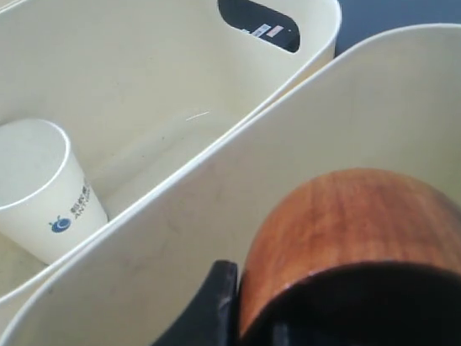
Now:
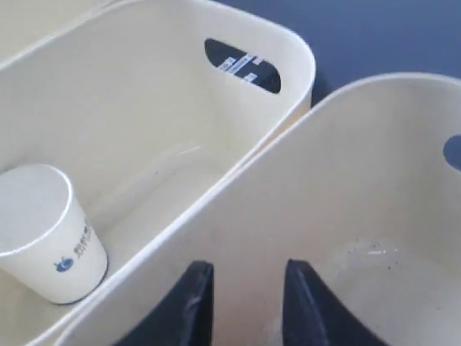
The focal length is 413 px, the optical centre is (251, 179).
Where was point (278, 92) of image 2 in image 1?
[296, 49]
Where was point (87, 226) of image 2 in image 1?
[85, 186]
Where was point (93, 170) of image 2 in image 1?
[96, 129]
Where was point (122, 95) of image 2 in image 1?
[128, 49]
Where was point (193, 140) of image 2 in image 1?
[202, 103]
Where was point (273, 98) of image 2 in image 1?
[291, 54]
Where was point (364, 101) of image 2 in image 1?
[394, 52]
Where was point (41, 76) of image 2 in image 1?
[40, 20]
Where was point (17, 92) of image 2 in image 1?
[13, 36]
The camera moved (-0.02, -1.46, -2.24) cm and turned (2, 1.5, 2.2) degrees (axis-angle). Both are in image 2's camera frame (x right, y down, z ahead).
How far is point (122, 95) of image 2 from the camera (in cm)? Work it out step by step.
Match in image 1: (128, 49)
Lens distortion: small
Corrected for the turn = (128, 49) rotated by (-2, -1.5, -2.2) degrees = (113, 69)
Parallax in y = 69 - 95 = -26 px
Pixels from centre = 69 - 179 = -110 px
Depth = (focal length × move down - pixels from centre × move ahead) / parallax = (413 × (-1.46) - (-110) × (-2.24)) / (-26) = (-602.98 - 246.4) / (-26) = -849.38 / (-26) = 32.7 cm
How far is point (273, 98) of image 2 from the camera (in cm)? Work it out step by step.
Match in image 1: (291, 54)
Lens distortion: small
Corrected for the turn = (291, 54) rotated by (-2, -1.5, -2.2) degrees = (275, 69)
Parallax in y = 69 - 98 = -29 px
Pixels from centre = 69 - 179 = -110 px
Depth = (focal length × move down - pixels from centre × move ahead) / parallax = (413 × (-1.46) - (-110) × (-2.24)) / (-29) = (-602.98 - 246.4) / (-29) = -849.38 / (-29) = 29.3 cm
